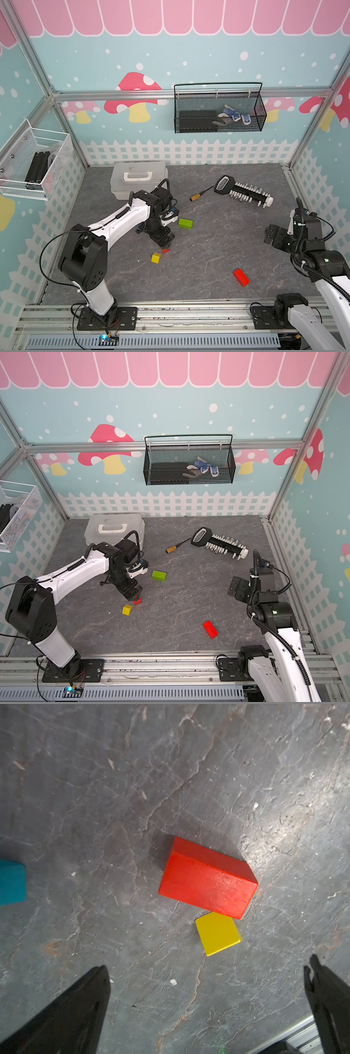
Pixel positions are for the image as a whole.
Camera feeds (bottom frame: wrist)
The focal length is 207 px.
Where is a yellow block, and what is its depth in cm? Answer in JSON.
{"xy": [218, 933], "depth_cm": 17.0}
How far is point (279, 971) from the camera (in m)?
0.21
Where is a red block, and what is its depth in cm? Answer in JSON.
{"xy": [207, 879], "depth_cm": 13.2}
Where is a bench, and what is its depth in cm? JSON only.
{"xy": [323, 795], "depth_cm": 14.3}
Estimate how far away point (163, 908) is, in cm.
16.9
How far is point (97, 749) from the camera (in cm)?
12.2
